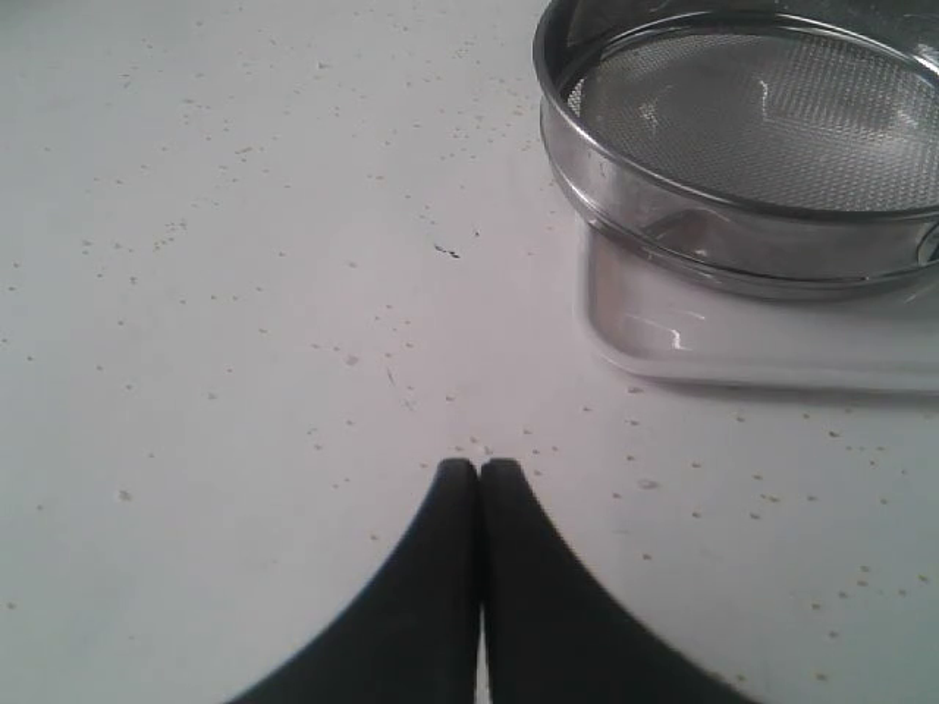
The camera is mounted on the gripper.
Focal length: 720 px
### How far should I advance the hand so its fingertips are level with the white tray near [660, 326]? Roughly is fine.
16 centimetres

### To center the sieve on the gripper's axis, what sideways and vertical motion is required? Roughly is fine.
Right: 13 centimetres and up: 3 centimetres

### How much approach distance remains between the fingertips and the sieve? Roughly is fine.
23 centimetres

### Which way is the white tray from the gripper, left or right?
Right

